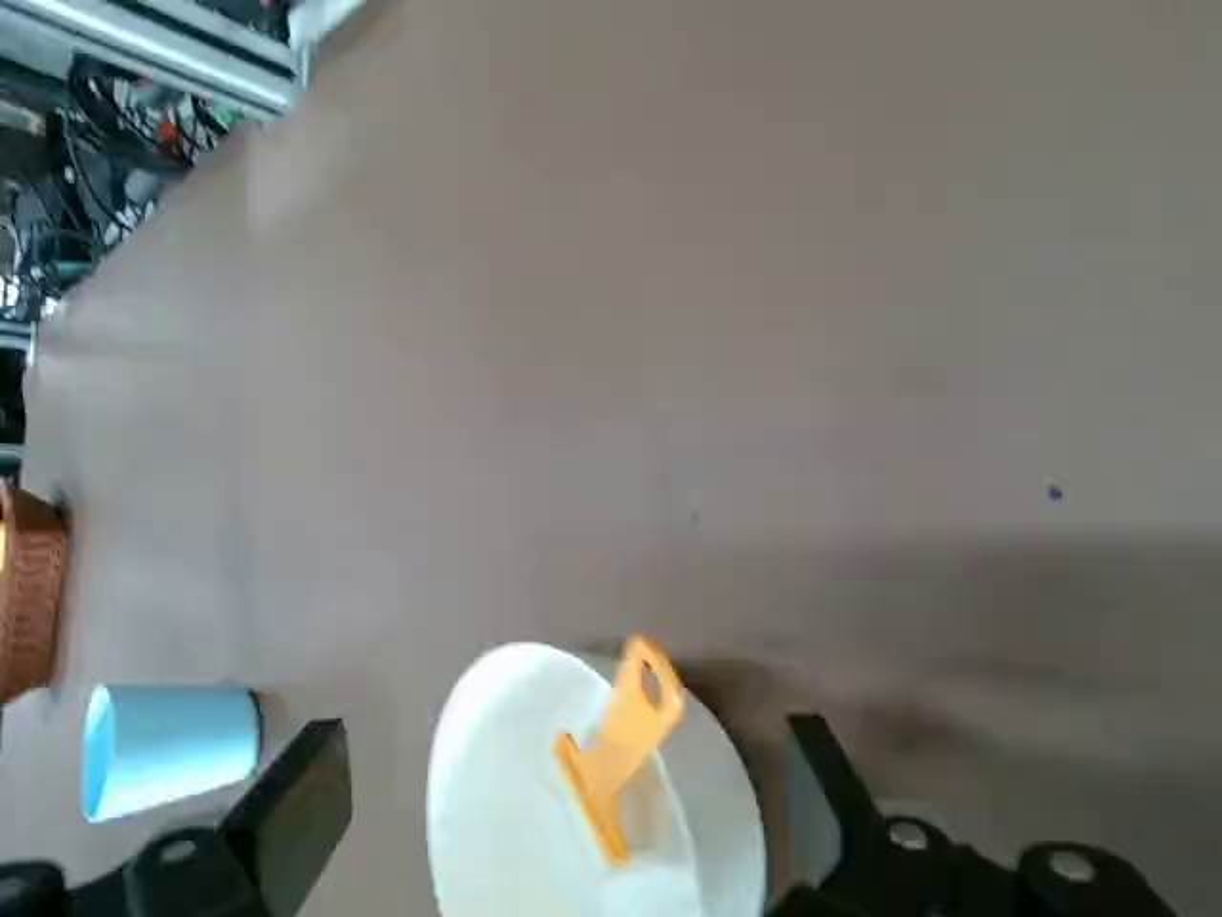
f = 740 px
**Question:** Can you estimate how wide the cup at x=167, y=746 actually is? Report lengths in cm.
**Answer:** Approximately 6.8 centimetres

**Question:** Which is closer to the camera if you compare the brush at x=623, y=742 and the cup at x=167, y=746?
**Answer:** The brush

